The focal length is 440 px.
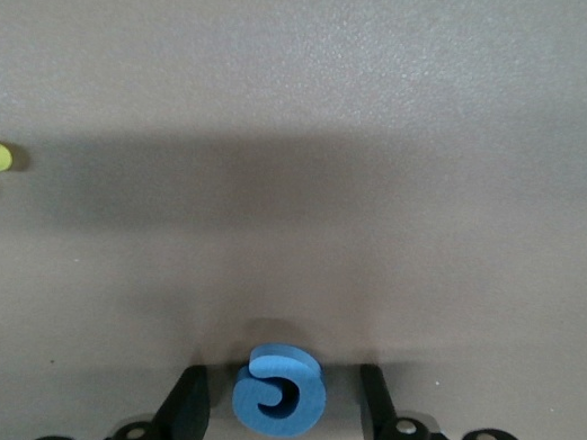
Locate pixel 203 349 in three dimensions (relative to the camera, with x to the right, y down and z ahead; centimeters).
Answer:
(-3.1, 4.5, 15.0)

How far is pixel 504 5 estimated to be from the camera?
12.4 centimetres

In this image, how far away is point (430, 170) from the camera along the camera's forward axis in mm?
134

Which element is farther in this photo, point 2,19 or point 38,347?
point 38,347

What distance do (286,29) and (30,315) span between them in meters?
0.12

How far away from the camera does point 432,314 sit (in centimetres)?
14.4

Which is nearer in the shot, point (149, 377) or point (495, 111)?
point (495, 111)

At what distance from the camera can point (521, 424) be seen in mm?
153

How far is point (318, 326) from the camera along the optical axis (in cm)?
14.7

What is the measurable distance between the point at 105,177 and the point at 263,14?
6.9 cm

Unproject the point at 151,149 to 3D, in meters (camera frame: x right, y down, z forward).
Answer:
(-0.043, -0.022, 0.136)

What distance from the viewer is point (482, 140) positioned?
0.13m

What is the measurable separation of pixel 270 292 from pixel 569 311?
10.2 centimetres

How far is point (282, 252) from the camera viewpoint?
5.57 inches

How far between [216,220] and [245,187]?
1.4 centimetres

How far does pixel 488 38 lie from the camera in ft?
0.41

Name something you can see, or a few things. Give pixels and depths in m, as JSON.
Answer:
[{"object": "blue letter", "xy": [277, 391], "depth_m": 0.144}]
